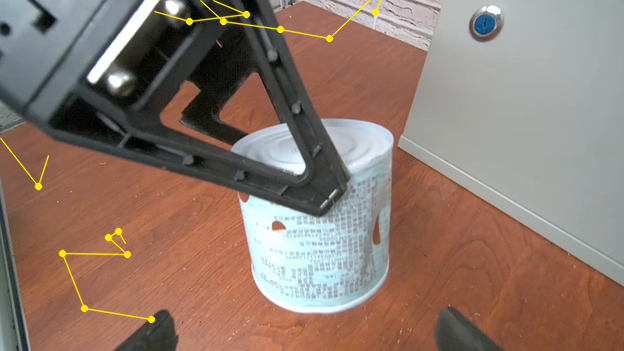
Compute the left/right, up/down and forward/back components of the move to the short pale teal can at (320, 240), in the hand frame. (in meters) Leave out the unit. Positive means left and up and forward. (-0.007, +0.021, +0.017)
